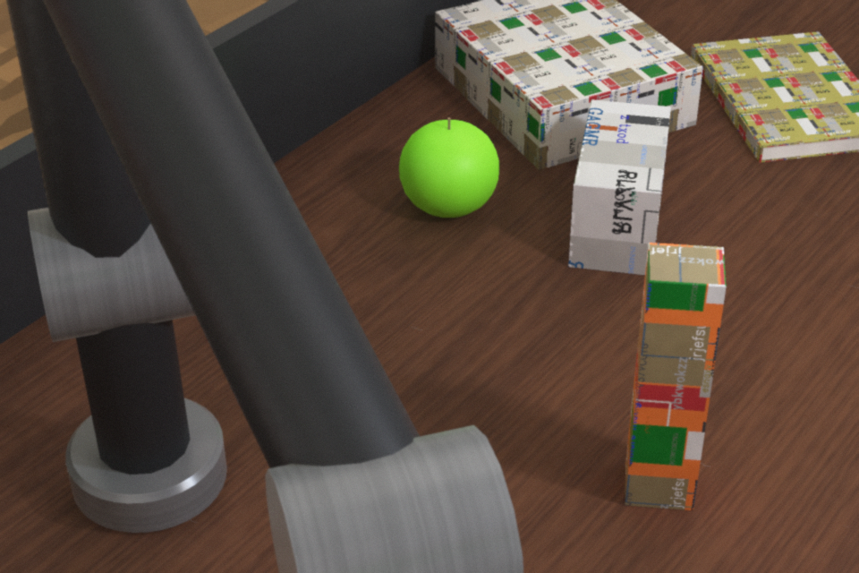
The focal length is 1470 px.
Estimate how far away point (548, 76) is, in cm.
129.8
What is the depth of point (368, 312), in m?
1.137
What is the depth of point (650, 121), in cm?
120.2
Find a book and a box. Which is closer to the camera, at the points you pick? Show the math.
Book: at (785, 94), depth: about 135.9 cm
Box: at (618, 186), depth: about 112.7 cm
Comparison: 112.7 < 135.9
Closer to the camera: box
